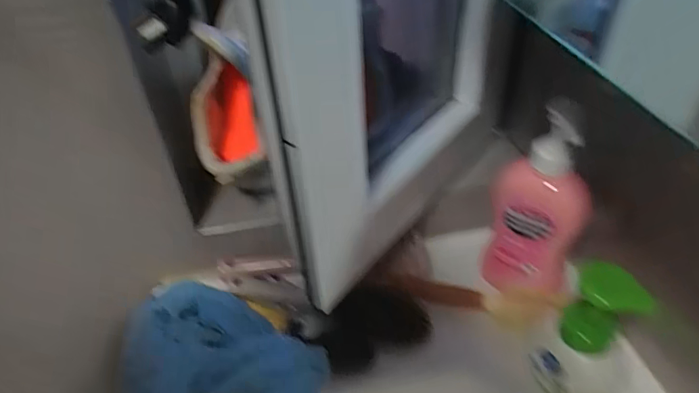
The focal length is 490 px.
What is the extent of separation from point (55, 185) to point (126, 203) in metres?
0.074

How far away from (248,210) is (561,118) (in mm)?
359

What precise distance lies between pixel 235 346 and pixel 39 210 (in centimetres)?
27.9

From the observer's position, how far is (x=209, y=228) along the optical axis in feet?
1.875

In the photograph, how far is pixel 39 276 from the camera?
57.9 centimetres

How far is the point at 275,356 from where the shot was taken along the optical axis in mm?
462

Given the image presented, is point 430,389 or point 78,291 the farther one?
point 78,291

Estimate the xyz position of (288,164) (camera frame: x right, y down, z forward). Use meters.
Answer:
(-0.047, -0.025, 0.380)

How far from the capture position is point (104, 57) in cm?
43.3

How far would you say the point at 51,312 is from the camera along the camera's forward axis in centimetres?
61.2

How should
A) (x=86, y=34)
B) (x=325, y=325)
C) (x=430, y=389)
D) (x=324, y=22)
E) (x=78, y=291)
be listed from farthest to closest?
(x=78, y=291), (x=325, y=325), (x=430, y=389), (x=86, y=34), (x=324, y=22)

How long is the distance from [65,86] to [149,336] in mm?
258

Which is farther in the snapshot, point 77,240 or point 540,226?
point 77,240

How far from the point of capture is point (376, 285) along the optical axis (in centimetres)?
54.6

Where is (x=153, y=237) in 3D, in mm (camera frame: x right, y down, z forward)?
(-233, 49, 578)

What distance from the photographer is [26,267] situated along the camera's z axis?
568 mm

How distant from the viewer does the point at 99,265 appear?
0.586m

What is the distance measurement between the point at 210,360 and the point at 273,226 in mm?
170

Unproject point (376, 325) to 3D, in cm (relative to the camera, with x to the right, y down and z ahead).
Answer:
(2.9, 13.9, 52.5)

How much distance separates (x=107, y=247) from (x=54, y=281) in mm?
81

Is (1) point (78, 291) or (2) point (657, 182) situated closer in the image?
(2) point (657, 182)

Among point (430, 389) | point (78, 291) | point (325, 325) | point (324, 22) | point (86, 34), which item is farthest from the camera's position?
point (78, 291)

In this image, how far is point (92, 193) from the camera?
54.3 cm
